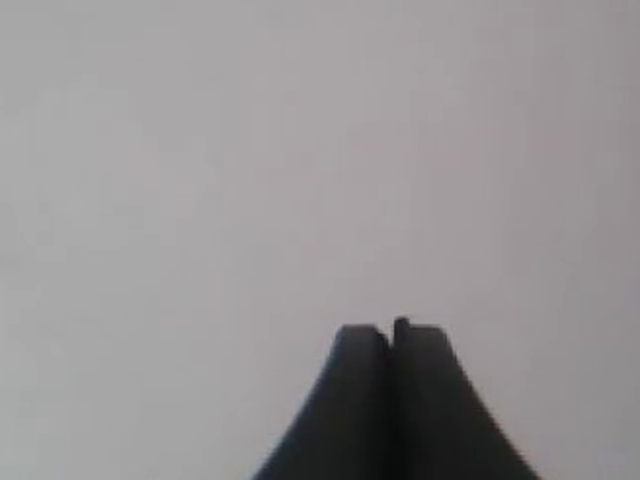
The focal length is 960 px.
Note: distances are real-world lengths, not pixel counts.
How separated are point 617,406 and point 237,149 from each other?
0.394 ft

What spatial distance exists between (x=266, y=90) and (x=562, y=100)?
0.264 feet

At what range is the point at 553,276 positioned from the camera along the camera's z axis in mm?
254

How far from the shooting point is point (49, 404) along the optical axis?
9.67 inches

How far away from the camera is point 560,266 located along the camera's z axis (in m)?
0.254

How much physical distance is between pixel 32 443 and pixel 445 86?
13.7cm

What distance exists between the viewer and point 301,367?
24.9cm

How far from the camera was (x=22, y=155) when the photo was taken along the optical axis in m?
0.247

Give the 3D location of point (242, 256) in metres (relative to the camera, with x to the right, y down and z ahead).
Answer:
(-0.020, 0.004, 0.249)

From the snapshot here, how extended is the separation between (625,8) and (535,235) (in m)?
0.068

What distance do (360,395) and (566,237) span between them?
169 millimetres

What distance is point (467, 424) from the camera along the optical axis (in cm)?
9.2

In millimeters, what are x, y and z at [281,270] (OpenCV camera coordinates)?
(-10, 8, 250)

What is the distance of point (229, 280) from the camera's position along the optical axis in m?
0.249

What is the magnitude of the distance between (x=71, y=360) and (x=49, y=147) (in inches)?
2.10

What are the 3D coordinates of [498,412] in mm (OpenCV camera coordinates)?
(46, 44, 252)

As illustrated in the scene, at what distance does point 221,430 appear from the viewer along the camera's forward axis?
24.8cm

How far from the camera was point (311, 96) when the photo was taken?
0.825 ft
